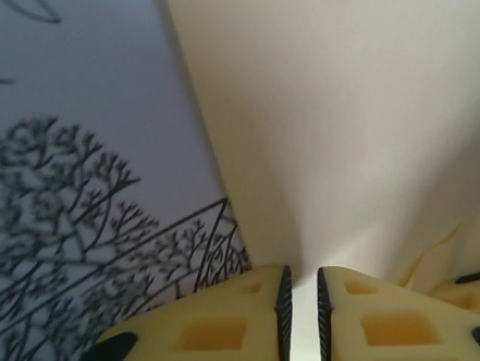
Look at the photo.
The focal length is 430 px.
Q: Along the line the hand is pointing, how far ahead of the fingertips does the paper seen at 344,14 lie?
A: 1.9 centimetres from the fingertips.
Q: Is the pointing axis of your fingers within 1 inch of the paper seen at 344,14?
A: No.
